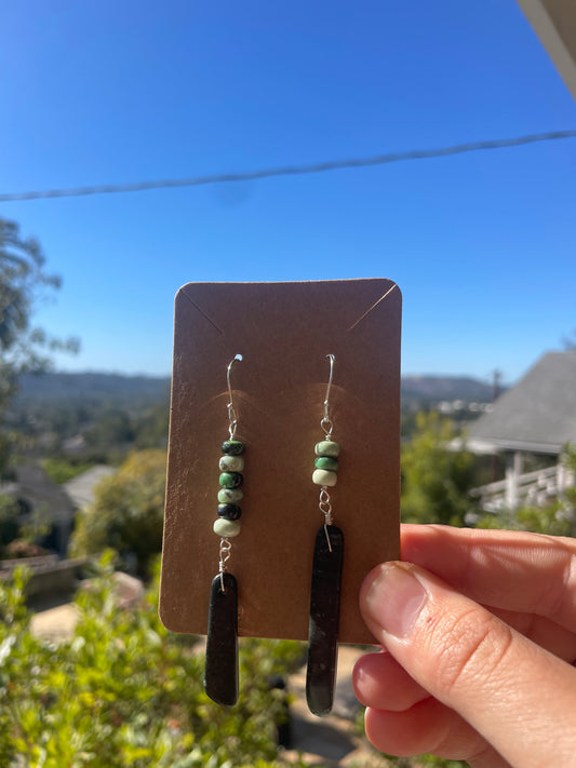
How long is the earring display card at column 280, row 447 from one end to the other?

9.2 centimeters.

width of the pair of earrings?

3.0 centimeters.

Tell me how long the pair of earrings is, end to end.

8.9 centimeters.

